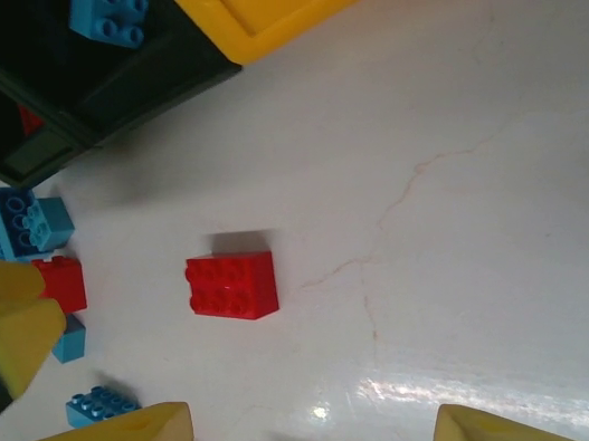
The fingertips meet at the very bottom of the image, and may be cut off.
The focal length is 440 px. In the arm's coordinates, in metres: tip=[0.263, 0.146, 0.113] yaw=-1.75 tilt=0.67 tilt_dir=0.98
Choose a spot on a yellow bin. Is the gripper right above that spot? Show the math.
Yellow bin: at (254, 21)
Going straight down, the gripper lands at: (462, 308)
Offset right in the image ≈ -0.071 m
Offset up in the image ≈ 0.106 m
Image right, in the arm's axes = (cos(yaw), sin(yaw)) = (cos(-1.75), sin(-1.75)) = (-0.178, -0.984)
Image up, in the arm's axes = (-sin(yaw), cos(yaw)) = (0.984, -0.178)
Move = offset right × image right + offset up × image up = -0.071 × (-0.178, -0.984) + 0.106 × (0.984, -0.178) = (0.117, 0.051) m
Goal = tip + move = (0.263, 0.146) + (0.117, 0.051) = (0.380, 0.197) m
Distance to move = √(0.117² + 0.051²) = 0.128 m
Lined up (within 0.02 m)? 0.128 ≥ 0.02, so no
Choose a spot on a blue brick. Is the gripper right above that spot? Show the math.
Blue brick: at (110, 17)
Going straight down, the gripper lands at: (462, 308)
Offset right in the image ≈ -0.186 m
Offset up in the image ≈ 0.133 m
Image right, in the arm's axes = (cos(yaw), sin(yaw)) = (cos(-1.75), sin(-1.75)) = (-0.178, -0.984)
Image up, in the arm's axes = (-sin(yaw), cos(yaw)) = (0.984, -0.178)
Move = offset right × image right + offset up × image up = -0.186 × (-0.178, -0.984) + 0.133 × (0.984, -0.178) = (0.164, 0.159) m
Goal = tip + move = (0.263, 0.146) + (0.164, 0.159) = (0.427, 0.305) m
Distance to move = √(0.164² + 0.159²) = 0.228 m
Lined up (within 0.02 m)? 0.228 ≥ 0.02, so no
